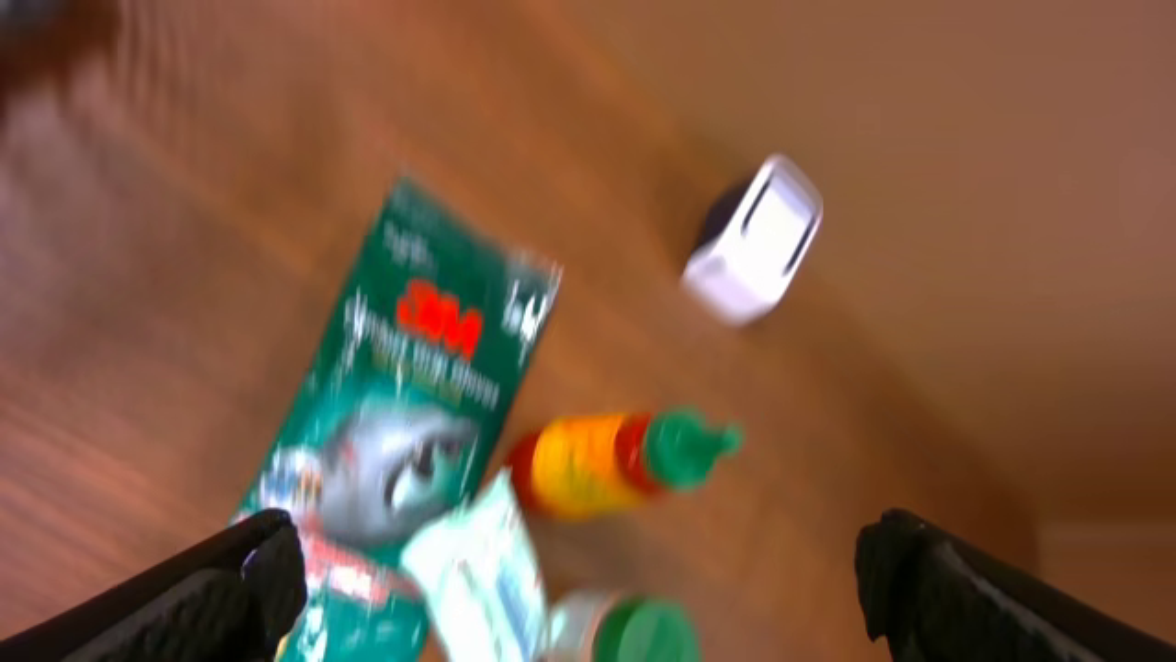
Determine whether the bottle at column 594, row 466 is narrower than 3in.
yes
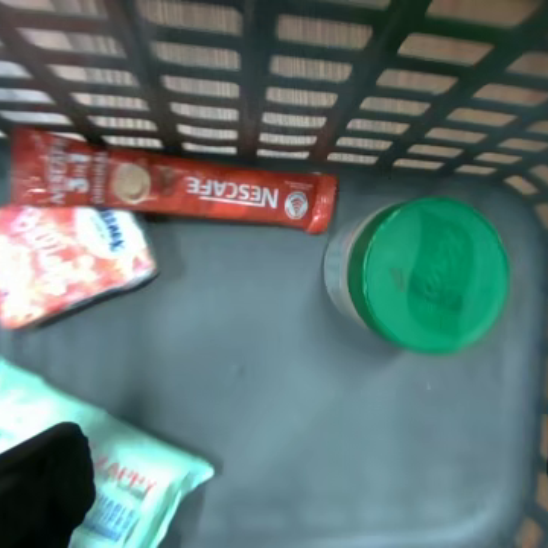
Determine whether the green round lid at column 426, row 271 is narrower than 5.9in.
yes
